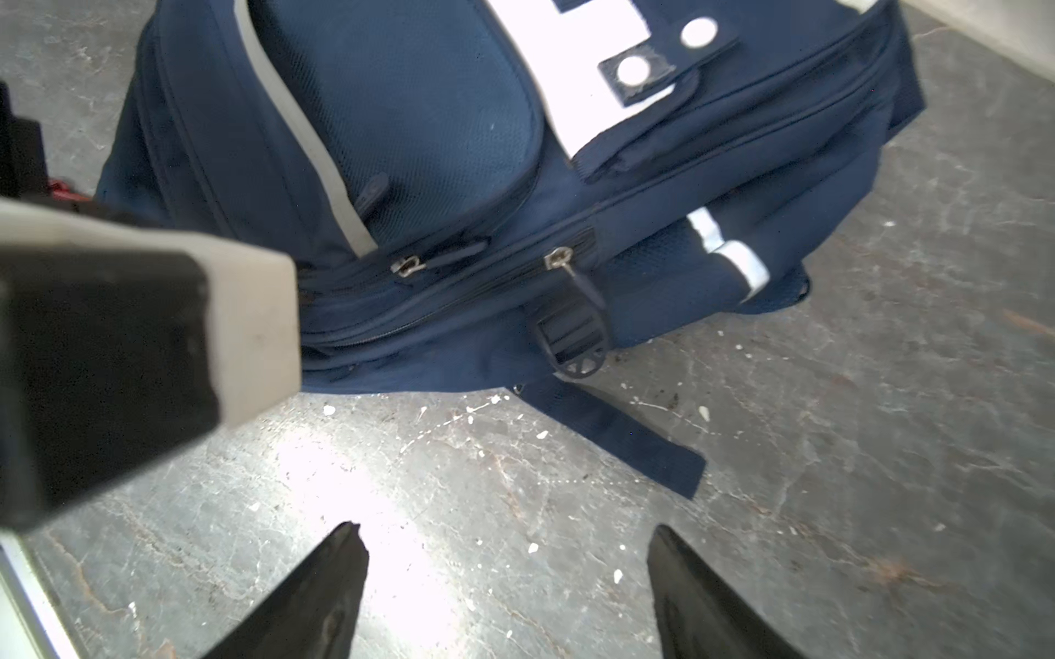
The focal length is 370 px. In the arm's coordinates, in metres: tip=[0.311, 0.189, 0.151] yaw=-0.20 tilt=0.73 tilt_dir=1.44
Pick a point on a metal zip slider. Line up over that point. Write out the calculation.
Metal zip slider: pixel (558, 259)
Going straight down, the gripper lands at: (516, 477)
Offset right in the picture: about 0.022 m
Offset up in the picture: about 0.094 m
Picture right, in the arm's axes = (cos(yaw), sin(yaw)) = (cos(-0.20), sin(-0.20)) = (0.980, -0.199)
Picture up, in the arm's axes = (-sin(yaw), cos(yaw)) = (0.199, 0.980)
Move = offset right * picture right + offset up * picture up = 0.022 * (0.980, -0.199) + 0.094 * (0.199, 0.980) = (0.040, 0.088) m
New position = tip + move = (0.311, 0.189) + (0.040, 0.088) = (0.351, 0.277) m
Length of the move = sqrt(0.040^2 + 0.088^2) = 0.097 m
Lined up before the move (within 0.02 m)? 0.097 >= 0.02, so no
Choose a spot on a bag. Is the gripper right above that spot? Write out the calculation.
Bag: pixel (529, 182)
Going straight down, the gripper lands at: (516, 477)
Offset right in the picture: about 0.010 m
Offset up in the picture: about 0.123 m
Picture right, in the arm's axes = (cos(yaw), sin(yaw)) = (cos(-0.20), sin(-0.20)) = (0.980, -0.199)
Picture up, in the arm's axes = (-sin(yaw), cos(yaw)) = (0.199, 0.980)
Move = offset right * picture right + offset up * picture up = 0.010 * (0.980, -0.199) + 0.123 * (0.199, 0.980) = (0.034, 0.119) m
New position = tip + move = (0.311, 0.189) + (0.034, 0.119) = (0.345, 0.308) m
Length of the move = sqrt(0.034^2 + 0.119^2) = 0.124 m
Lined up (within 0.02 m)? 0.124 >= 0.02, so no
